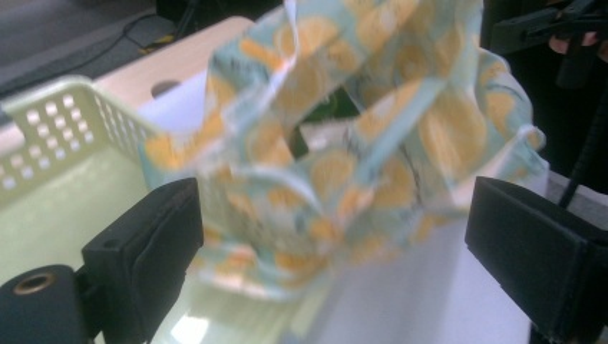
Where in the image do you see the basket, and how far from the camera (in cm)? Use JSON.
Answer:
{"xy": [43, 122], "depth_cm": 27.6}

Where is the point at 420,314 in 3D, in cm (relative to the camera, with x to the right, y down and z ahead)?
(11.2, 13.7, 29.7)

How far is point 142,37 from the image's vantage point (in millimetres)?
1542

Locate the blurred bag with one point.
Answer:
[344,144]

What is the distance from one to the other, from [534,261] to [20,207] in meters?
0.380

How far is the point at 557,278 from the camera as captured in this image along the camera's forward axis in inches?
2.52

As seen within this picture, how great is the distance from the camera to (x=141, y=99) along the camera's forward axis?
1.393 ft

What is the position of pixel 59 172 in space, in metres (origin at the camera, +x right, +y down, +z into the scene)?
(-0.246, 0.000, 0.310)

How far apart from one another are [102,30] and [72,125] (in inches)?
61.95

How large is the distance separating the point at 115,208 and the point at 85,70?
4.495ft

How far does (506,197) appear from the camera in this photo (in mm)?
78

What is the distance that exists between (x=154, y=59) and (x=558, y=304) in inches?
21.49

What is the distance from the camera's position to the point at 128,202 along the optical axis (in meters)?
0.306

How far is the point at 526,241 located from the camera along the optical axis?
0.072 meters

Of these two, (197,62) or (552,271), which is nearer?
(552,271)

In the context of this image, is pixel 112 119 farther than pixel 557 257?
Yes

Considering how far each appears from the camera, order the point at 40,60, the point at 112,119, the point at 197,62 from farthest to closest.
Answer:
the point at 40,60 > the point at 197,62 > the point at 112,119

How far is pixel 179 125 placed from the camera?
14.92 inches

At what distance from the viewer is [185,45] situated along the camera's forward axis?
1.701 feet
